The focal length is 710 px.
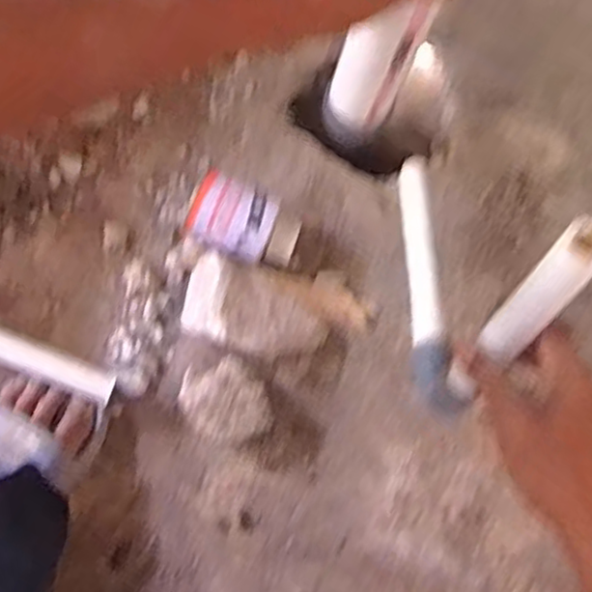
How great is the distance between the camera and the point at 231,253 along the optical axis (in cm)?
66.4

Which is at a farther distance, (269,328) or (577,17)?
(269,328)

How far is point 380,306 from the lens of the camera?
0.72 meters

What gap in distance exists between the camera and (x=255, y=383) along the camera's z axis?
643mm

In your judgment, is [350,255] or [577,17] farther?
[350,255]

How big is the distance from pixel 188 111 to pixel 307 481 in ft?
1.28

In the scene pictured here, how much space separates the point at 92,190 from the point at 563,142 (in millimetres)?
463

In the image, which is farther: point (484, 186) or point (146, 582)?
point (484, 186)

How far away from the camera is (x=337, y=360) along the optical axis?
0.70 m

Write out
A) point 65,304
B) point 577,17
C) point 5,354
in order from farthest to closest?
point 65,304
point 5,354
point 577,17

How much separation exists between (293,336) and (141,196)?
0.21 metres

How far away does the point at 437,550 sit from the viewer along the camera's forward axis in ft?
2.17

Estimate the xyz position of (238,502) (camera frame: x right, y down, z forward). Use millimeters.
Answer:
(-55, 195, 659)

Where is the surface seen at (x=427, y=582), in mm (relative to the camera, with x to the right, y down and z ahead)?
(120, 265, 656)

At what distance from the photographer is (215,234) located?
655 mm

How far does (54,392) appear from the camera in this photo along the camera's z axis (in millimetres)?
637

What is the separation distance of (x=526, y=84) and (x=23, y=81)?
0.46m

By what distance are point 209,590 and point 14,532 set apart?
0.855 ft

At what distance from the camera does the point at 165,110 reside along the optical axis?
72.1 centimetres

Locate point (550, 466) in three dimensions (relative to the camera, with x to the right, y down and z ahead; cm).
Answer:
(14.0, 9.4, 39.8)

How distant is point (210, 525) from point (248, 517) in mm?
37

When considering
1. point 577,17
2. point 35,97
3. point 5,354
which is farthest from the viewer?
point 5,354

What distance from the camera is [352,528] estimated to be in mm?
666
